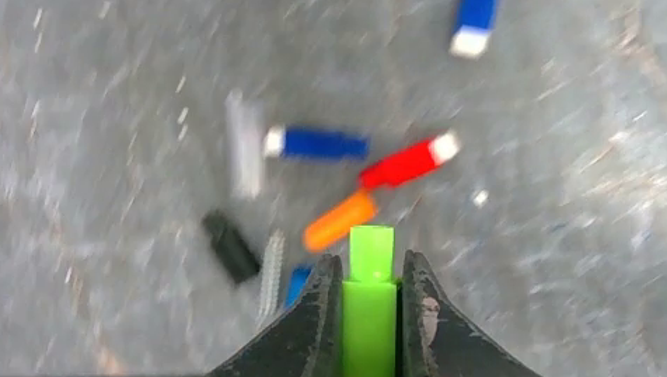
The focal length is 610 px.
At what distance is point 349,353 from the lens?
0.389ft

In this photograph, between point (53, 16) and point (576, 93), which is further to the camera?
point (53, 16)

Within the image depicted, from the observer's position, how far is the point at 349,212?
254mm

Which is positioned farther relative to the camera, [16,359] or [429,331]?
[16,359]

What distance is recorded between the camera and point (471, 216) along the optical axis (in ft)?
0.811

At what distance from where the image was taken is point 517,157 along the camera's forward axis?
0.237 metres

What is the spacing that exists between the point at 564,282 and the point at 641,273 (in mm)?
31

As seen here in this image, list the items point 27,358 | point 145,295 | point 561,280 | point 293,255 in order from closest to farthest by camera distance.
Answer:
point 561,280
point 293,255
point 145,295
point 27,358

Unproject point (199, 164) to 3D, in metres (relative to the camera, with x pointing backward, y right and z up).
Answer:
(-0.272, -0.058, 0.010)

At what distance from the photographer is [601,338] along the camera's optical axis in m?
0.246

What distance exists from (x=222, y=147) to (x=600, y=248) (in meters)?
0.164

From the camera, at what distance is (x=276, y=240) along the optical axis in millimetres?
270

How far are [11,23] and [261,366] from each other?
0.255 meters

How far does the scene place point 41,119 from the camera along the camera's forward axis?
28.6cm

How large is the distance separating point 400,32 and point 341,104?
0.037 meters

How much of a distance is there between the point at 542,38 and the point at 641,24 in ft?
0.117

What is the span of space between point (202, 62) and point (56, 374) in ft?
0.590

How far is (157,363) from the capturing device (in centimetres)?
30.1

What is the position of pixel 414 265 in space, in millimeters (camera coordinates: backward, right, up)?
(-130, 18, -17)

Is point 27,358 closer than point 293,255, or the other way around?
point 293,255

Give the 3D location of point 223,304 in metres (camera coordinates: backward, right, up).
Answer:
(-0.285, -0.050, -0.054)

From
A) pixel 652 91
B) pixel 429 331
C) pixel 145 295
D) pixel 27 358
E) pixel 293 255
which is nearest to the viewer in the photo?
pixel 429 331

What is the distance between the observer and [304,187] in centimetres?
26.2
